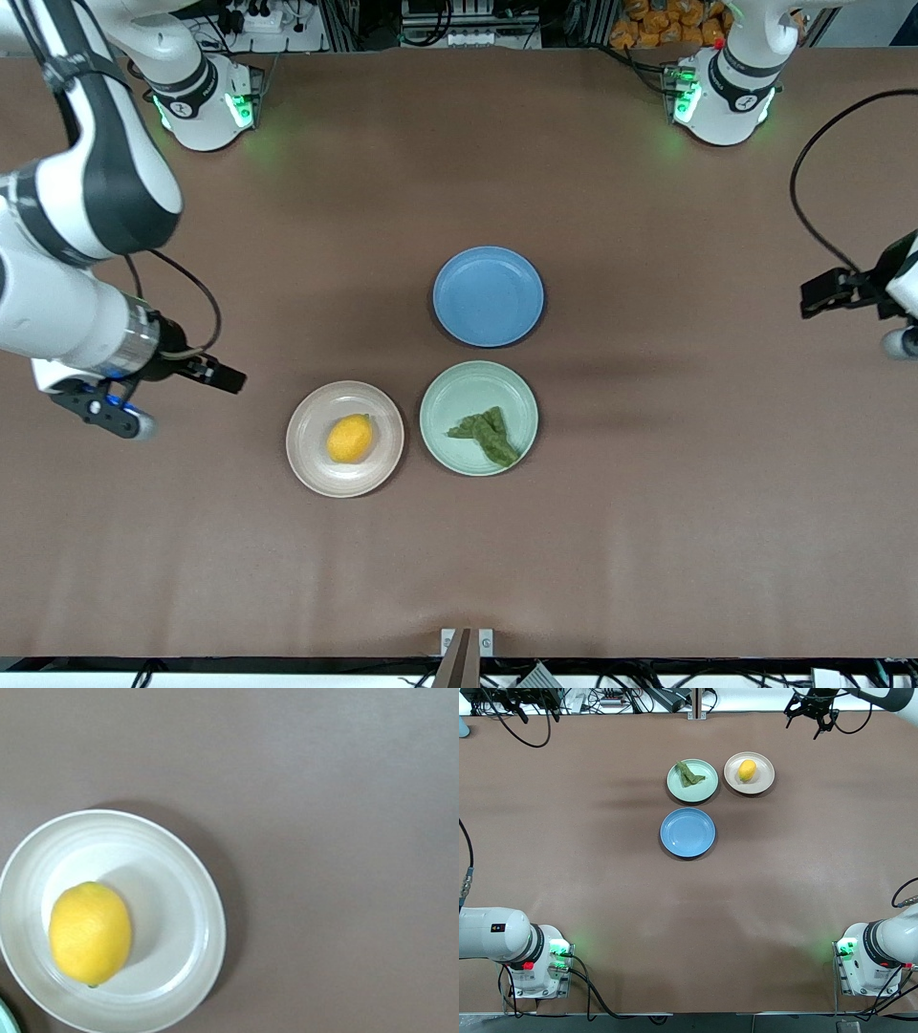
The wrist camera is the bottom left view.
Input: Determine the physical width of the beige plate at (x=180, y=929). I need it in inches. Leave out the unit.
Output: 7.7
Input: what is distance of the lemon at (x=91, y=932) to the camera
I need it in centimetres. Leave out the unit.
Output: 36.0
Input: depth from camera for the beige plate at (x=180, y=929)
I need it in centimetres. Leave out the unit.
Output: 41.0
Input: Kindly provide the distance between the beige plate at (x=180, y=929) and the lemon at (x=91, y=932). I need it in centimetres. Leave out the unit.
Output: 7.9
